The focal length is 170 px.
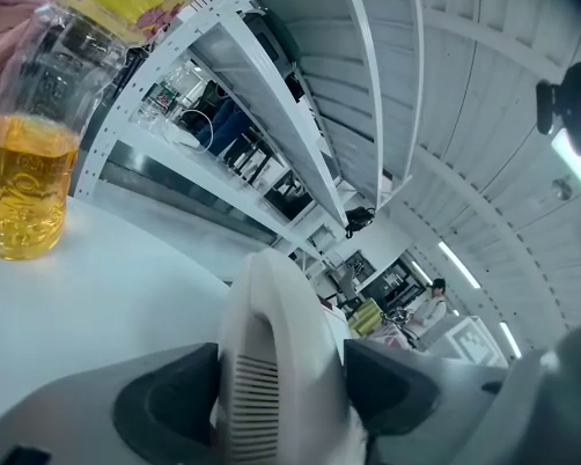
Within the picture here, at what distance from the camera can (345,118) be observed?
108.3 cm

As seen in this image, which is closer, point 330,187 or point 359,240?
point 330,187

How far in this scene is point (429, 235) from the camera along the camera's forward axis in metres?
3.729

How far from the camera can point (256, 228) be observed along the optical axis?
6.162ft

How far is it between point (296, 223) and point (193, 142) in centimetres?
169.6

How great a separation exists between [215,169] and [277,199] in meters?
2.041

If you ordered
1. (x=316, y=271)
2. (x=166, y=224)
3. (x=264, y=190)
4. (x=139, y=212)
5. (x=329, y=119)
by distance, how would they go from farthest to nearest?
(x=264, y=190) → (x=316, y=271) → (x=329, y=119) → (x=166, y=224) → (x=139, y=212)

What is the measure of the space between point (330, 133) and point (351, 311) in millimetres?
1820

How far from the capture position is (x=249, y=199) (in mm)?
822

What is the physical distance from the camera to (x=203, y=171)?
52.0cm

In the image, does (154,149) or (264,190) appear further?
(264,190)

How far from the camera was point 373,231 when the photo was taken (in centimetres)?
483.9

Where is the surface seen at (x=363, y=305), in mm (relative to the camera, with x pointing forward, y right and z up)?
(2074, 976, -941)

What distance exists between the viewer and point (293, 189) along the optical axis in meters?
2.818

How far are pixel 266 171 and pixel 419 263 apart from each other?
4.902 m

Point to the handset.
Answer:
(279, 422)

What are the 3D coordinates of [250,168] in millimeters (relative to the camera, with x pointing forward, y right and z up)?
(3979, -918, 1525)

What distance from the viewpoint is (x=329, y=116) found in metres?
1.206
